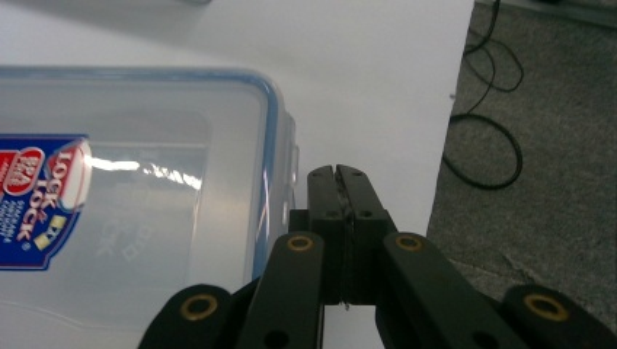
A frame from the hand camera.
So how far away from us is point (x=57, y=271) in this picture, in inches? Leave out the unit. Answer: 6.8
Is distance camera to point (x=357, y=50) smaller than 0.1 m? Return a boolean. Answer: False
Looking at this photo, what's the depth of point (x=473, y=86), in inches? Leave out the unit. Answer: 43.8
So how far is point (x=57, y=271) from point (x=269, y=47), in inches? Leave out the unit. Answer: 7.5
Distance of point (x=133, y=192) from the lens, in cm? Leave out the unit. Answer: 18.7
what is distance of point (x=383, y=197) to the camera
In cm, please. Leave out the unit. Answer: 18.8
